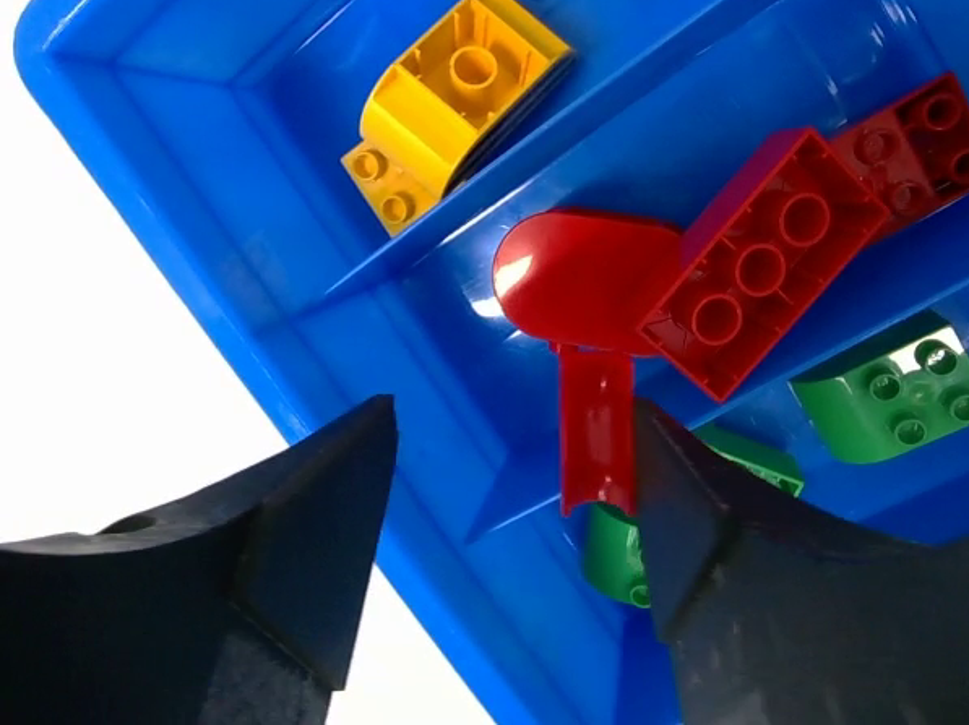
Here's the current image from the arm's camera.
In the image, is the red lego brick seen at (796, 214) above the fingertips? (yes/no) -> yes
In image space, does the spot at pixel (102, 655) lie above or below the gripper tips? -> below
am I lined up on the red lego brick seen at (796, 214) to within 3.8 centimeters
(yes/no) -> no
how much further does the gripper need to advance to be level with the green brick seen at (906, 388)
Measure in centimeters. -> 2.5 centimeters
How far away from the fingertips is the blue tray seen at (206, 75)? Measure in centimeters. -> 14.6 centimeters
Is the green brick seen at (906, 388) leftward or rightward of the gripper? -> right
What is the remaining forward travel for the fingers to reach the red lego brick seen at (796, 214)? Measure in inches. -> 1.7 inches
